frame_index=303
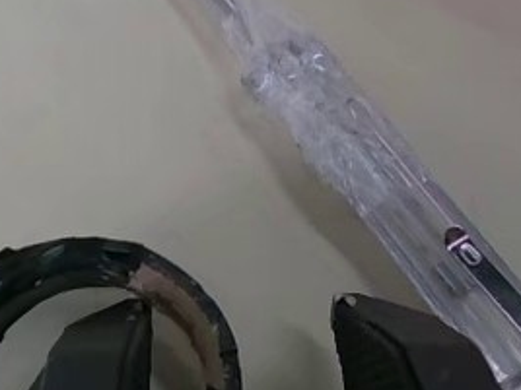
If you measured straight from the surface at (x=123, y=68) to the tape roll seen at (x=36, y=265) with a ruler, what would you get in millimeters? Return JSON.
{"answer_mm": 51}
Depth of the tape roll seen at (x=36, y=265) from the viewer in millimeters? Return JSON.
{"answer_mm": 94}
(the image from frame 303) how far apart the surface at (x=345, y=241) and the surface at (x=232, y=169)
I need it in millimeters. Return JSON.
{"answer_mm": 22}
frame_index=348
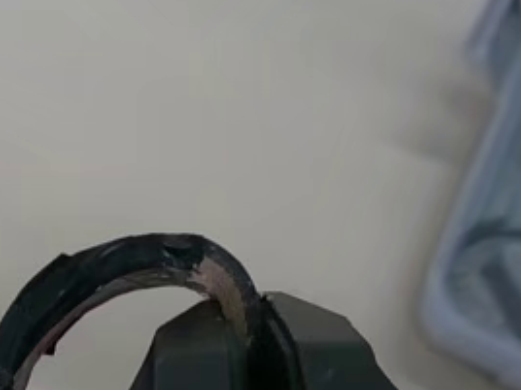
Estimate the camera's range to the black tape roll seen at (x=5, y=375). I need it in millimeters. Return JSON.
{"answer_mm": 84}
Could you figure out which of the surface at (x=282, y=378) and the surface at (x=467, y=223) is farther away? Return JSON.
{"answer": "surface at (x=467, y=223)"}
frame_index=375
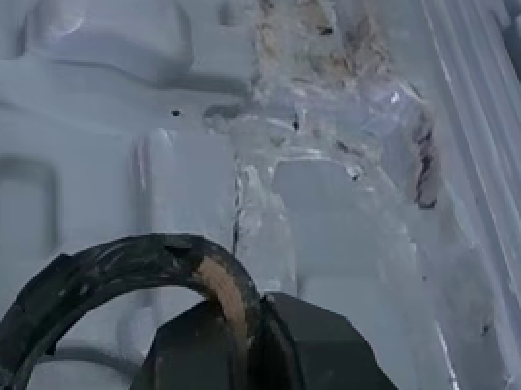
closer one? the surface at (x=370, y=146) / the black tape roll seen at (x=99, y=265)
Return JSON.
{"answer": "black tape roll seen at (x=99, y=265)"}
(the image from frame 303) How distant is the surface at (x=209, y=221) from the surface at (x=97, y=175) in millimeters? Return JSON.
{"answer_mm": 20}
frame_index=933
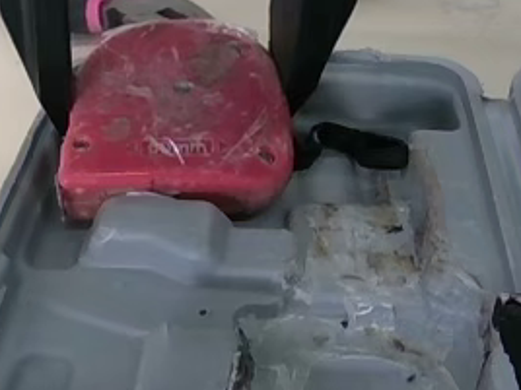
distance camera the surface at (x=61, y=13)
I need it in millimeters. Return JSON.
{"answer_mm": 186}
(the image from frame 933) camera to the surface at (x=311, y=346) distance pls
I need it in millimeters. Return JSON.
{"answer_mm": 169}
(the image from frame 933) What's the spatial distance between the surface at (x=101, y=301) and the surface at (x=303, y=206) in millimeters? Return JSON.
{"answer_mm": 58}
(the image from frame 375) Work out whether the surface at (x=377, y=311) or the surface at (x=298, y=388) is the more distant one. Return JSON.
{"answer": "surface at (x=377, y=311)"}
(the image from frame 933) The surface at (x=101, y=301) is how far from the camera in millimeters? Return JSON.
{"answer_mm": 178}
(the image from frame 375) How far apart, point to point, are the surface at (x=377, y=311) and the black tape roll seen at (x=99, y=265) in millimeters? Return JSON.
{"answer_mm": 92}
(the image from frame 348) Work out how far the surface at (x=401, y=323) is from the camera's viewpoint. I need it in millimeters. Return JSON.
{"answer_mm": 221}
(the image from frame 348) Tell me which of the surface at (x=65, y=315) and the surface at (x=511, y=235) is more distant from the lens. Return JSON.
{"answer": "surface at (x=511, y=235)"}
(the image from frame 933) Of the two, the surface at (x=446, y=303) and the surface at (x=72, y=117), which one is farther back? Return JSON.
{"answer": "surface at (x=72, y=117)"}
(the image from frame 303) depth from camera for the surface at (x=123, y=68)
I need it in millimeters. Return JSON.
{"answer_mm": 134}
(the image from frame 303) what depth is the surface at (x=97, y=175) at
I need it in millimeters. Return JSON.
{"answer_mm": 122}
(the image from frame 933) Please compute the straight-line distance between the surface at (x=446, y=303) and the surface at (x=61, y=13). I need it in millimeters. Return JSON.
{"answer_mm": 114}
